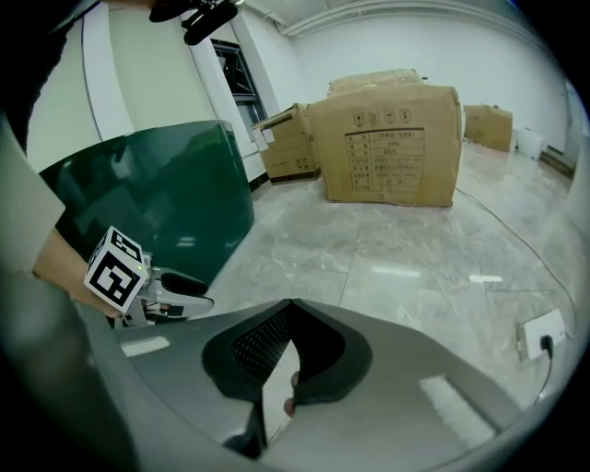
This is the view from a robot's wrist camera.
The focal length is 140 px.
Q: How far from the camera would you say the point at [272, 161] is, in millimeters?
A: approx. 1076 mm
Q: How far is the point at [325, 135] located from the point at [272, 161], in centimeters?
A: approx. 71.0 cm
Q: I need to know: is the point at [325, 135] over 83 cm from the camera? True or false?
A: false
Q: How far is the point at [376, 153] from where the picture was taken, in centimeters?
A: approx. 42.1 cm
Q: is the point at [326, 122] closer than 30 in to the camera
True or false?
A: true
